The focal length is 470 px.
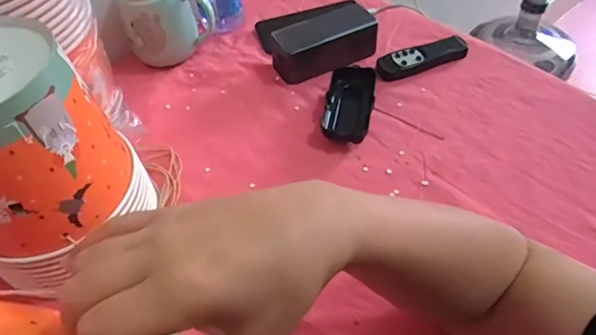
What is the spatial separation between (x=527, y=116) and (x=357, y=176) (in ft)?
0.690

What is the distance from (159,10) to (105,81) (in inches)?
4.89

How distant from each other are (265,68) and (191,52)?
10.7cm

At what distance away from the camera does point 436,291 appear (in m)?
0.300

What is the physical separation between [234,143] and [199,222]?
0.345 m

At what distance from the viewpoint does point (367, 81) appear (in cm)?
56.4

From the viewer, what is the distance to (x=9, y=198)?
13.01 inches

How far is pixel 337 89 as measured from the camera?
22.56 inches

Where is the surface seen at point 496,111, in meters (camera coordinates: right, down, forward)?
(0.224, -0.063, 0.553)

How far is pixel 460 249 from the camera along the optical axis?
30.1 cm

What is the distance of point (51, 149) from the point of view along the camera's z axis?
1.085ft

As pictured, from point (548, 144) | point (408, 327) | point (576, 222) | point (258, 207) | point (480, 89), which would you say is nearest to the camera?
point (258, 207)

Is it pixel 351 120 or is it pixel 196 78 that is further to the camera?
pixel 196 78

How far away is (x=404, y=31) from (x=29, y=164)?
51.0cm

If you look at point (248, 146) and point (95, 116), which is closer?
point (95, 116)

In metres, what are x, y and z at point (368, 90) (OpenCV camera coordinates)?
(0.081, -0.090, 0.561)

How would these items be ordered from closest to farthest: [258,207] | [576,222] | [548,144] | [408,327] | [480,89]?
[258,207] < [408,327] < [576,222] < [548,144] < [480,89]

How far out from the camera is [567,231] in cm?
44.9

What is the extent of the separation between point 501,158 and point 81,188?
409mm

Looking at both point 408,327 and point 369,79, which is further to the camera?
point 369,79

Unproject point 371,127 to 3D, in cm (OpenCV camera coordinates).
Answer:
(8.2, -4.5, 54.3)

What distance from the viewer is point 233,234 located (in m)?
0.194

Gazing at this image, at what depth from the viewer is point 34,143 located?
1.049 feet
